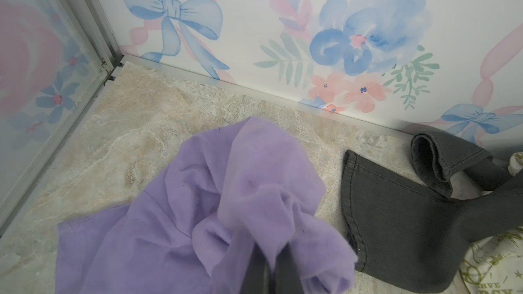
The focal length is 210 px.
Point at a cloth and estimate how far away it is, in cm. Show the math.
Pixel: (413, 229)
Opposite edges: (457, 137), (457, 269)
Span in the image = 269 - 137 = 132 px
True span ≈ 21.1 cm
Distance = focal length × true span / span in the image = 210 × 21.1 / 132 = 33.6 cm
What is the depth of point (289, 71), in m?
0.363
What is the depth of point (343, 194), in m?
0.326
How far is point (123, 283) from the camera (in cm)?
21.2
